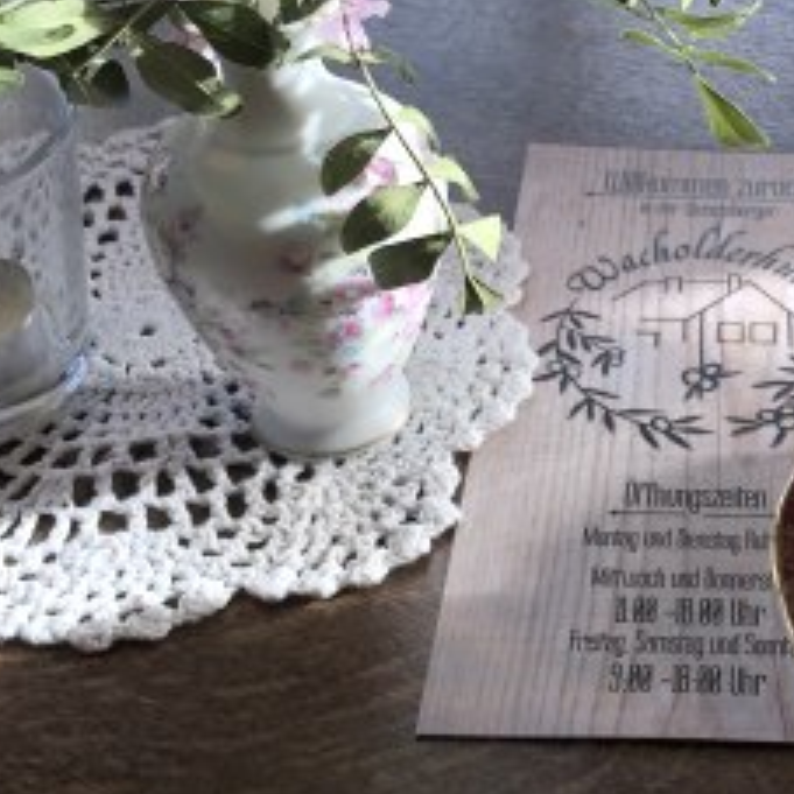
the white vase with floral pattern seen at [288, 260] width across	0.056 meters.
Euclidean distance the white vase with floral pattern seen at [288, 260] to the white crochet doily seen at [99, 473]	0.070 meters.
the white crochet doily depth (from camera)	0.628 meters.
